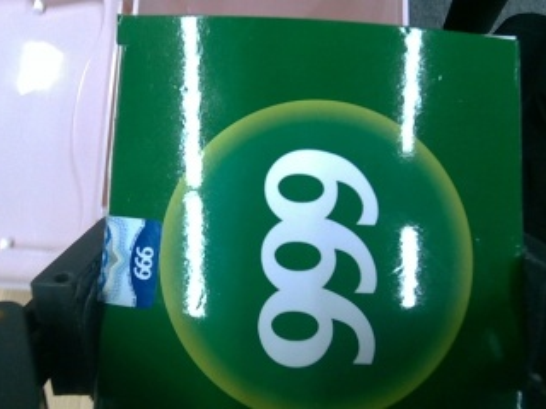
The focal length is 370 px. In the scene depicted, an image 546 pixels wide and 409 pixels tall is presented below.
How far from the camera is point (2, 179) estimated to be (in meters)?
0.230

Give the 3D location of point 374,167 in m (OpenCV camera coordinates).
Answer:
(0.020, -0.007, 0.073)

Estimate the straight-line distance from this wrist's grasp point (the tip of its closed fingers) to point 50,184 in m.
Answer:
0.188

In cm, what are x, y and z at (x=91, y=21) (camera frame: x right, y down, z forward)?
(-12.5, -12.7, 24.7)

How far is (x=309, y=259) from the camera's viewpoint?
7.1cm

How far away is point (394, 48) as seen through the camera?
0.074 meters

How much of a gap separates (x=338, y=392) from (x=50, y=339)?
54 mm

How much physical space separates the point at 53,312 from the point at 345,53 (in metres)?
0.073

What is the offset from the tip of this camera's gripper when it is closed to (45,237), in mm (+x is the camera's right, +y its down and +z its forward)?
(-146, 14, 108)

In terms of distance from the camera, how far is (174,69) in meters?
0.071

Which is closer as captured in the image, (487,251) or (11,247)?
(487,251)

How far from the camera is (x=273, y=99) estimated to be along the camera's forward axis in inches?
2.85

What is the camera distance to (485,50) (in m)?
0.074

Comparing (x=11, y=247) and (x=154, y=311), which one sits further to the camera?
(x=11, y=247)

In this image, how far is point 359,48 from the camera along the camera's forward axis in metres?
0.073

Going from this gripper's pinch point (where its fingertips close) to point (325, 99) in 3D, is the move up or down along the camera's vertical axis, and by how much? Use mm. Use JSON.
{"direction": "up", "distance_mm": 27}

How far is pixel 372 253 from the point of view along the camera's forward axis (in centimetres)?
7.2

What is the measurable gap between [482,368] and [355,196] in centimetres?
4.1

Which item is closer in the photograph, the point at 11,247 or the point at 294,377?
the point at 294,377

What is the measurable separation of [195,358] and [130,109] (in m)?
0.050

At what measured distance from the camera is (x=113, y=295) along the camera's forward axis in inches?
2.74

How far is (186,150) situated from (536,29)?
42.7cm

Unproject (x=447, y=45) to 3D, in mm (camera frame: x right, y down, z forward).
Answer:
(34, -31, 74)

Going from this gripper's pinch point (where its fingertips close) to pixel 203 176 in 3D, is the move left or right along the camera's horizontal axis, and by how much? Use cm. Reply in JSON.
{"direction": "left", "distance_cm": 1.8}
